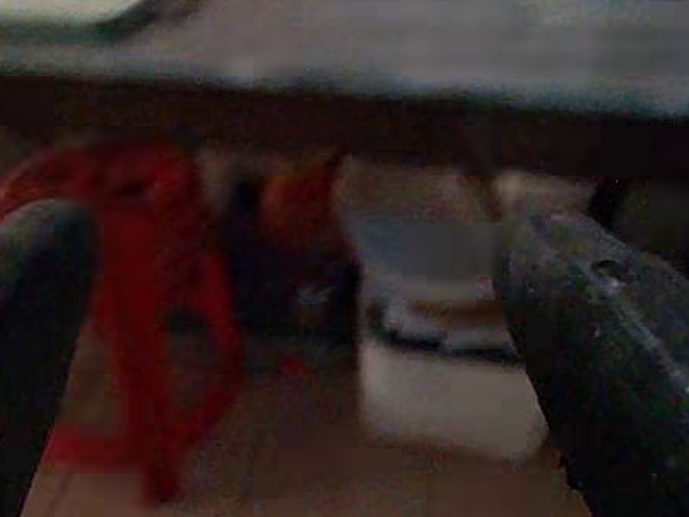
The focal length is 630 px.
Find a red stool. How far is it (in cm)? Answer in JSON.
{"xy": [162, 263], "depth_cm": 83.6}
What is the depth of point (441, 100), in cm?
48.9
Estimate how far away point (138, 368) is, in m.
0.826
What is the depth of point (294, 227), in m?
1.022
